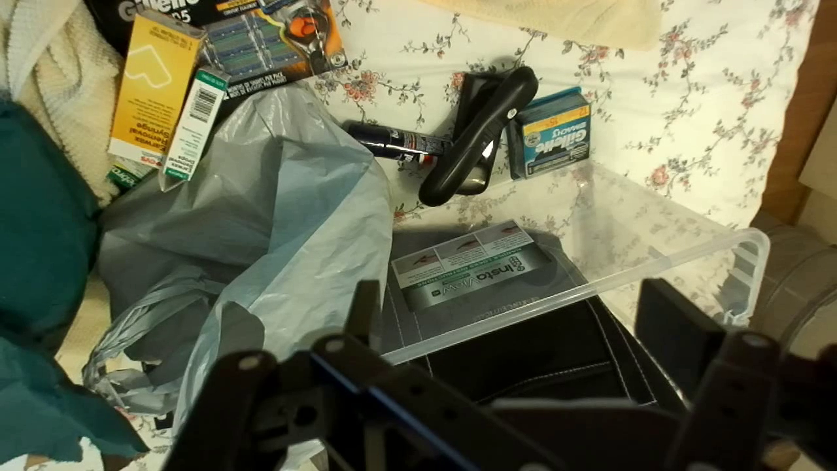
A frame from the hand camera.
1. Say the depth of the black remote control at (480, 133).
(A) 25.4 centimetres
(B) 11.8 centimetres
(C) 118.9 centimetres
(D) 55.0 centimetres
(D)
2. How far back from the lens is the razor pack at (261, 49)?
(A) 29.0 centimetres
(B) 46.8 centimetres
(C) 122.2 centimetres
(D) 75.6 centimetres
(B)
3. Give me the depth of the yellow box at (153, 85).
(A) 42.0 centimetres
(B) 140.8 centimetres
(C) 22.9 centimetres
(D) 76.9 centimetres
(A)
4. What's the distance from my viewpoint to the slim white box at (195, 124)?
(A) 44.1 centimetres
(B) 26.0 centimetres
(A)
